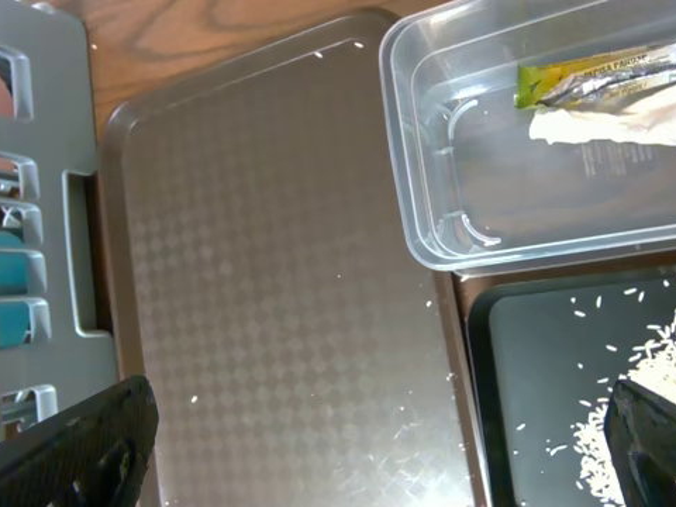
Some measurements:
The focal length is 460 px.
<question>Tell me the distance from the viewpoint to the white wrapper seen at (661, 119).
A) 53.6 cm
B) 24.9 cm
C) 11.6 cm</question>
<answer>B) 24.9 cm</answer>
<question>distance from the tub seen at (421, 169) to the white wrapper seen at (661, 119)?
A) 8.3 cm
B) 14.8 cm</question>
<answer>B) 14.8 cm</answer>
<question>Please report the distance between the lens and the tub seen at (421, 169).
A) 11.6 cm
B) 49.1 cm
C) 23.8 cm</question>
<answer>C) 23.8 cm</answer>
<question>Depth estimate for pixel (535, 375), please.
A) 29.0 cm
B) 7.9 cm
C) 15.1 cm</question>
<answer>A) 29.0 cm</answer>
